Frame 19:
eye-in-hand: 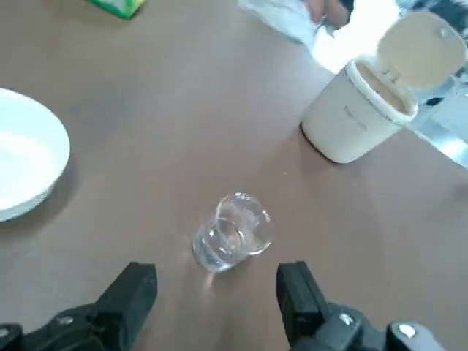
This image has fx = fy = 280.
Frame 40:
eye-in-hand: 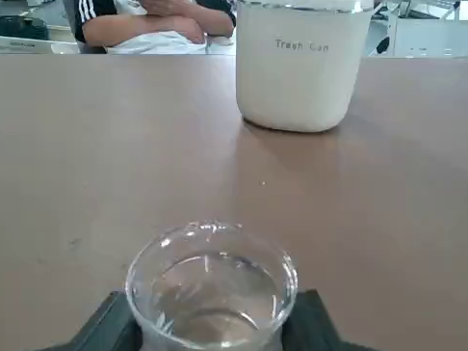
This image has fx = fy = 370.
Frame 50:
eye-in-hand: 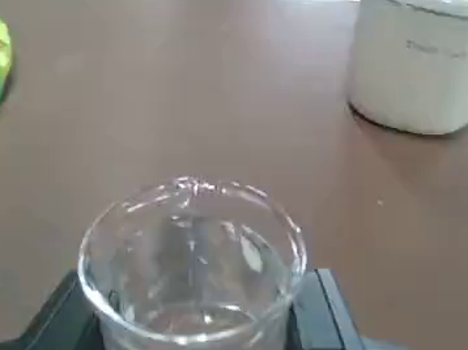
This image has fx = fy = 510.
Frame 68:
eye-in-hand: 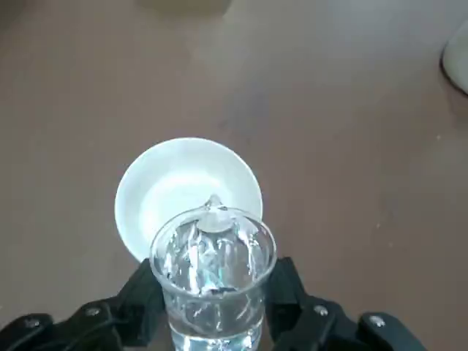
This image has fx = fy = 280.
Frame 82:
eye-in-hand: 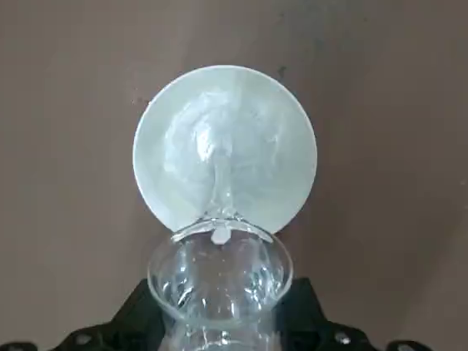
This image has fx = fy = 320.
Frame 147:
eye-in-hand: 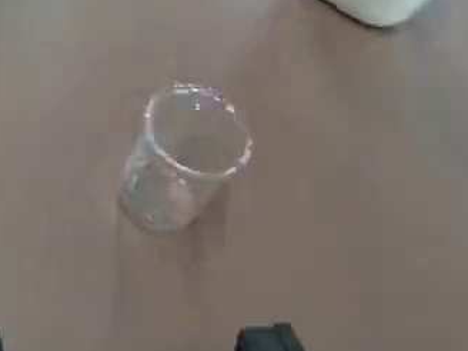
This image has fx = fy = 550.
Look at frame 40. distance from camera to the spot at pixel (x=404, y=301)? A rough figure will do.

About 0.21 m.

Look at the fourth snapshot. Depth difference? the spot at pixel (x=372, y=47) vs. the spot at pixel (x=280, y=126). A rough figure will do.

I'd say 0.08 m.

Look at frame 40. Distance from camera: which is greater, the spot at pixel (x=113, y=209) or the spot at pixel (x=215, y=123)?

It's the spot at pixel (x=215, y=123).

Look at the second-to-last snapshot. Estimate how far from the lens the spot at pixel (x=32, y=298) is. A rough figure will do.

It's roughly 0.27 m from the lens.

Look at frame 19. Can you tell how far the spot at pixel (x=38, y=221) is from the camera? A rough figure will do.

The spot at pixel (x=38, y=221) sits about 0.24 m away.

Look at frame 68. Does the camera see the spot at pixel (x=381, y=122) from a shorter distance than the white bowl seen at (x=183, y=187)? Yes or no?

No.

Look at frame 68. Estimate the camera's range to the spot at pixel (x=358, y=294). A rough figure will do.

That's 0.27 m.

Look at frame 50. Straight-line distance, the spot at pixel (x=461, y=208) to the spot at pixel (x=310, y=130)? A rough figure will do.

It comes to 0.14 m.

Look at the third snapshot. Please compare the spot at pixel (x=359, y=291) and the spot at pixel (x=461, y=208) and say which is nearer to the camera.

Going with the spot at pixel (x=359, y=291).

